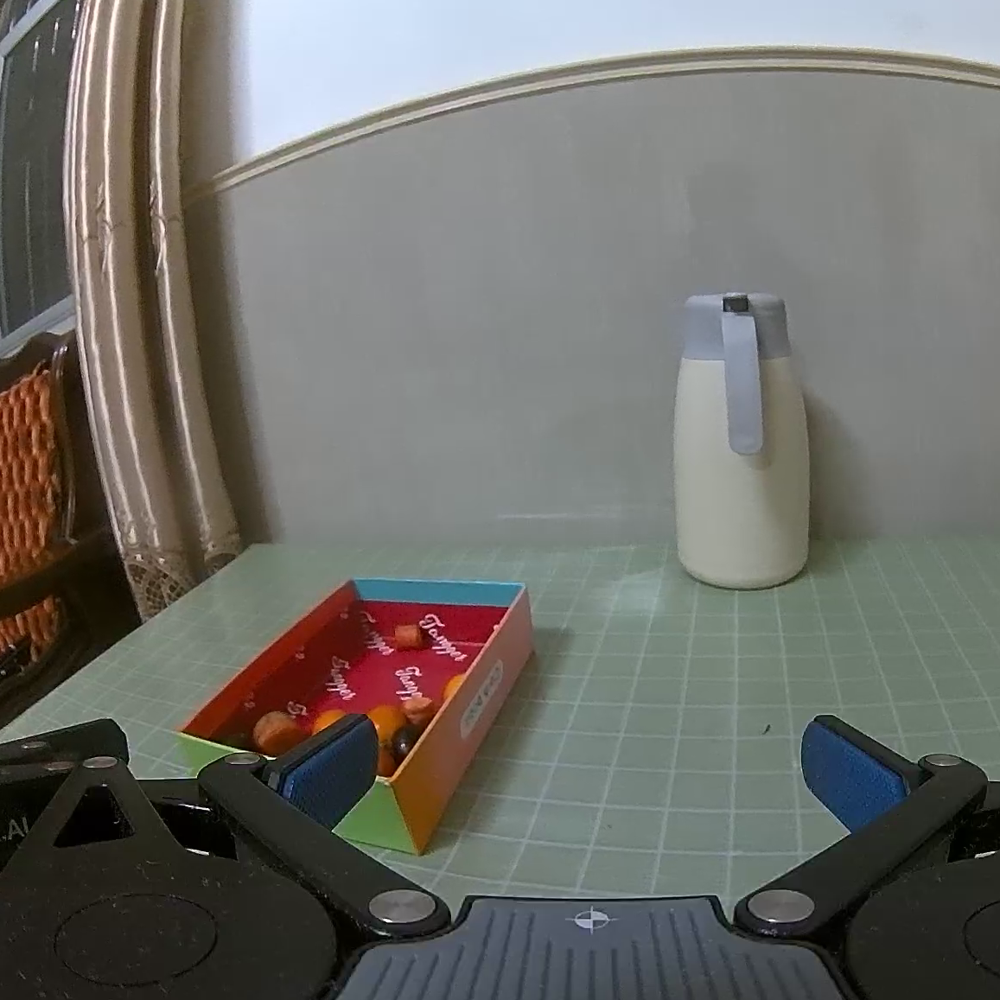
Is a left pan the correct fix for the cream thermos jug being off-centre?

No.

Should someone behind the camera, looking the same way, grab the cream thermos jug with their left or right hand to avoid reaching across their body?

Right.

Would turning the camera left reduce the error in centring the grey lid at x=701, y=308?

No.

